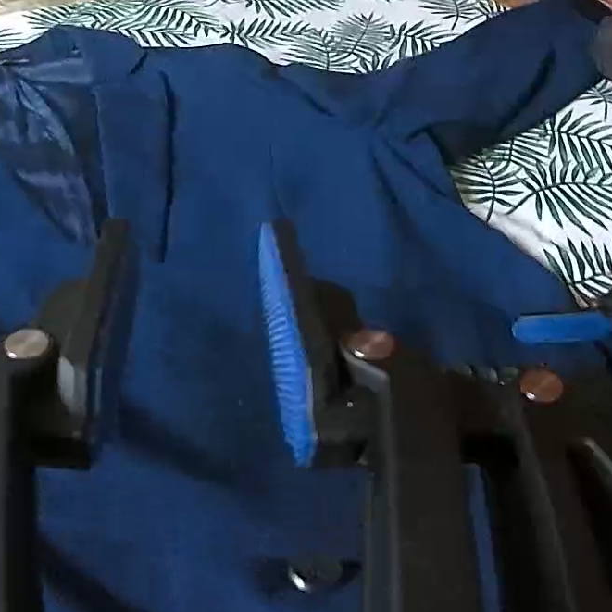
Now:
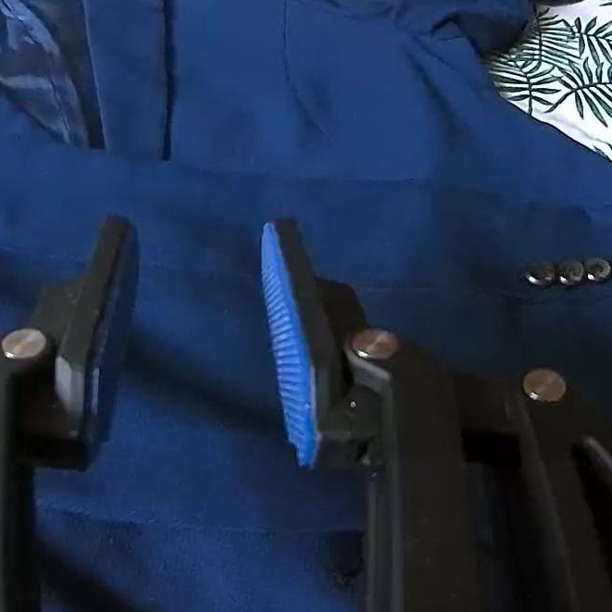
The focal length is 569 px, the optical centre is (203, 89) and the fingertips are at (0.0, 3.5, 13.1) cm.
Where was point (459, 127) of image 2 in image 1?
[413, 234]
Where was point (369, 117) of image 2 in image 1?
[338, 224]
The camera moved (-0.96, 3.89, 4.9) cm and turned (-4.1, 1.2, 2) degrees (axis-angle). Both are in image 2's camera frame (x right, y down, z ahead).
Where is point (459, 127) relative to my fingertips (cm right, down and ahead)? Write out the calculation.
Match in image 1: (413, 234)
Lens distortion: noticeable, but triangulation still works here
Without the rotation = (413, 234) rotated by (4.1, -1.2, -2) degrees = (401, 183)
Disparity in x = 401 − 459 = -58 px
Pixels from centre = 401 − 203 = 198 px
Depth = (focal length × move right − pixels from centre × move ahead) / disparity = (569 × (-0.96) − 198 × 4.9) / (-58) = (-546.24 − 970.2) / (-58) = -1516.44 / (-58) = 26.1 cm
Right of the camera ≈ 12.8 cm
Down from the camera ≈ 1.9 cm
From the fingertips = (right, down, depth) − fingertips = (12.8, 1.9, 26.1) − (0.0, 3.5, 13.1) = (12.8, -1.6, 13.0) cm
Between the fingers? no
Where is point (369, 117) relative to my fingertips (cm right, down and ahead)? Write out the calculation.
Match in image 1: (338, 224)
Lens distortion: too large to triangulate
Depth ≈ 27.2 cm
Right of the camera ≈ 8.2 cm
Down from the camera ≈ 1.3 cm
From the fingertips = (right, down, depth) − fingertips = (8.2, 1.3, 27.2) − (0.0, 3.5, 13.1) = (8.2, -2.2, 14.1) cm
Between the fingers? no
